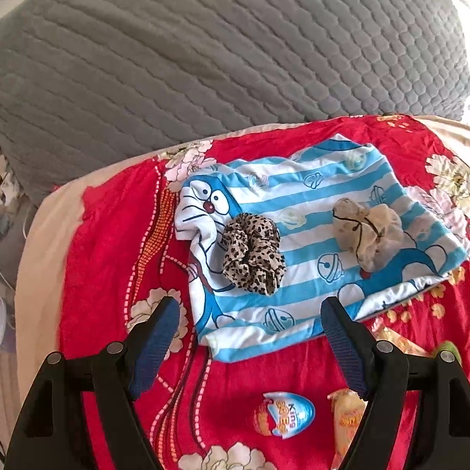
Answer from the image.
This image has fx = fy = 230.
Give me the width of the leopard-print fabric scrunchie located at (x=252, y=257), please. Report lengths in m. Close to 0.066 meters.
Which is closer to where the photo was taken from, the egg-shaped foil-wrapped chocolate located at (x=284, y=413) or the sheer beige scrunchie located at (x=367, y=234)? It looks like the egg-shaped foil-wrapped chocolate is nearer.
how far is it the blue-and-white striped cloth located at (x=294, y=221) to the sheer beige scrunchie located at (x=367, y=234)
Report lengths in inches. approx 4.2 inches
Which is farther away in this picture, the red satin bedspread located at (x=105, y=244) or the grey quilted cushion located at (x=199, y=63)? The grey quilted cushion is deeper.
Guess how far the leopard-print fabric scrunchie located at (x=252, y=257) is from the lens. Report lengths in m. It's 0.267 meters away.
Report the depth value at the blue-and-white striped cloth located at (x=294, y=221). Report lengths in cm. About 32.1 centimeters from the camera.
